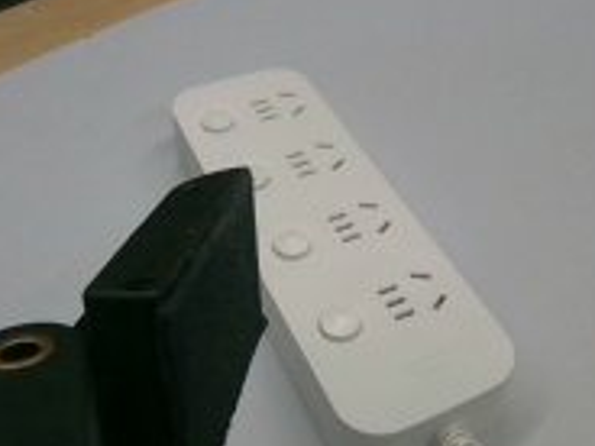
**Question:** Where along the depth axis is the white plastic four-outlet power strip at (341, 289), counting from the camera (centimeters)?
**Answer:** Approx. 25.6 cm

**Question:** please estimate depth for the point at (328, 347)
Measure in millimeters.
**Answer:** Approx. 238 mm

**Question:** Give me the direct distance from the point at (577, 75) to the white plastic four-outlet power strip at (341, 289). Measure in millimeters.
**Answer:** Approx. 238 mm

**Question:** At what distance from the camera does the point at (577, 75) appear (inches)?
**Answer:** Approx. 15.9 in

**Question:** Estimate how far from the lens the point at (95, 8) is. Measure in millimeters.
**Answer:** Approx. 510 mm

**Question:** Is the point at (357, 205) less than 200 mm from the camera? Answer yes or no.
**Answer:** No

